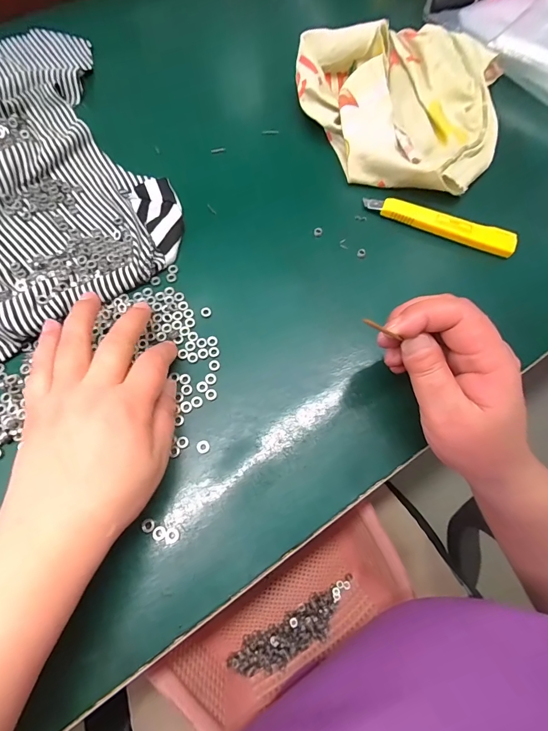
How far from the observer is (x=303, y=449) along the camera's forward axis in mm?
247

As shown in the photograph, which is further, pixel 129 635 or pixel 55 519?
pixel 129 635

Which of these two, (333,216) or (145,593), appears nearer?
(145,593)

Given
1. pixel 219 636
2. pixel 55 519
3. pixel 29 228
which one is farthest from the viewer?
pixel 219 636

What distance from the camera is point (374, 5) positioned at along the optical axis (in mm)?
464

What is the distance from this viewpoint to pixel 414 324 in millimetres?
198

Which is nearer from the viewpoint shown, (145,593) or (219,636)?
(145,593)

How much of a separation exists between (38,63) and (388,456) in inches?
19.56

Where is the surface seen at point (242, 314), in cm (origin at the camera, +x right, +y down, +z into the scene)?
(-2.5, -4.0, 28.6)

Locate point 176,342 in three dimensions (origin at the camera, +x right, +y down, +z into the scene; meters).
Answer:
(-0.073, -0.017, 0.272)

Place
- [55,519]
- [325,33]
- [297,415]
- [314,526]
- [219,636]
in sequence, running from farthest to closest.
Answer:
[219,636] → [325,33] → [297,415] → [314,526] → [55,519]

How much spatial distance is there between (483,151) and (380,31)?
0.473ft

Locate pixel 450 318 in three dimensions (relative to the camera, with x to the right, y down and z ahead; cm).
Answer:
(9.4, -2.5, 19.3)

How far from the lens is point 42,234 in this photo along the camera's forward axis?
30.2cm

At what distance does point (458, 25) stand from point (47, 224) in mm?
499

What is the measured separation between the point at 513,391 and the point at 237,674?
0.379 m

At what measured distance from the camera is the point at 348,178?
1.093ft

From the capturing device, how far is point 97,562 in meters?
0.180

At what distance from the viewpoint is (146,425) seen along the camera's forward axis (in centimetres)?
20.7

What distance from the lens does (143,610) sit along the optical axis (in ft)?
0.690

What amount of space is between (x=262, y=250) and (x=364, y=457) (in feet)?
0.623

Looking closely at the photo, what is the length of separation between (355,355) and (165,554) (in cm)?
18.4

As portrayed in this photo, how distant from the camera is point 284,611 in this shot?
1.272 feet
